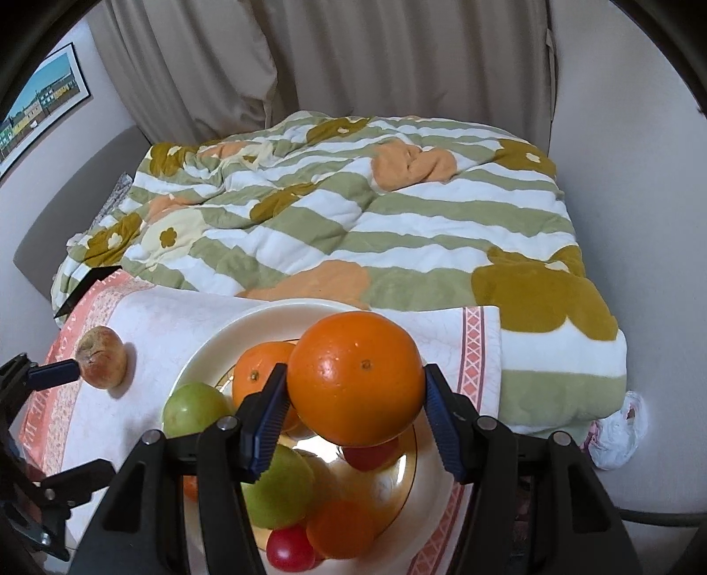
Guess how far the cream plate at [207, 349] is from the lens.
a) 18.6 cm
b) 11.5 cm
=> a
Guess how far the spot at pixel [568, 245] is from the lens.
a) 38.2 cm
b) 20.3 cm
=> a
Guess how far the spot at pixel [256, 378] is from the lens.
a) 3.3 cm
b) 30.2 cm
c) 6.9 cm
d) 14.4 cm
=> d
Guess how far the spot at pixel [273, 419] is from the lens.
a) 18.1 cm
b) 8.9 cm
=> b
Guess how far the spot at pixel [249, 307] is from the lens.
a) 27.5 cm
b) 42.8 cm
c) 17.7 cm
d) 11.3 cm
=> a
Guess how far the spot at pixel [275, 201] is from the lens.
a) 175.6 cm
b) 104.1 cm
c) 36.6 cm
d) 61.7 cm
=> d
